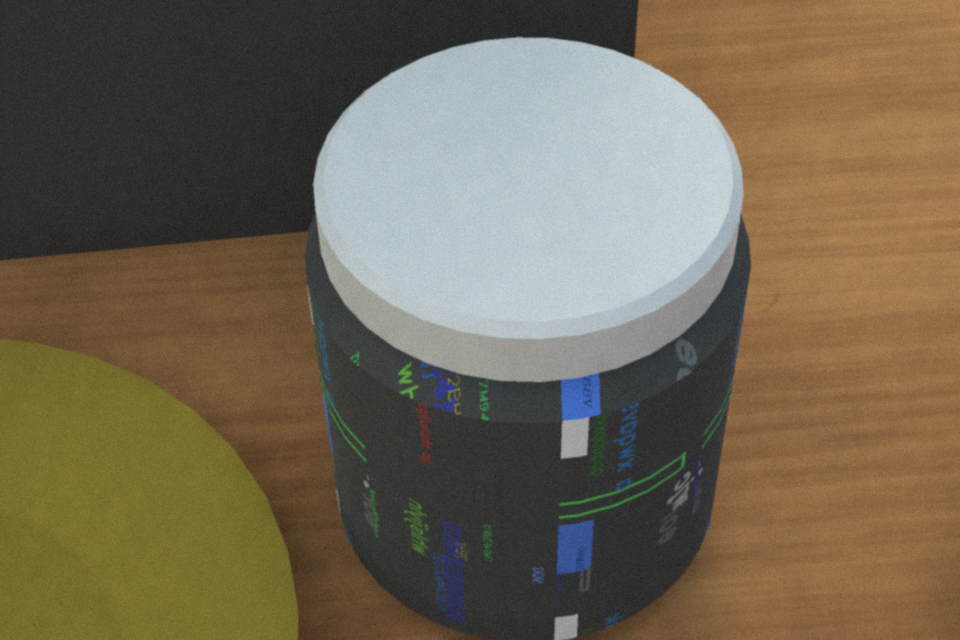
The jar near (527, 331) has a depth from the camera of 26.3cm.
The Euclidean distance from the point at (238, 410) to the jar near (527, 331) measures 13.2cm.
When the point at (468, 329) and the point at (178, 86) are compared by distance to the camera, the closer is the point at (468, 329).
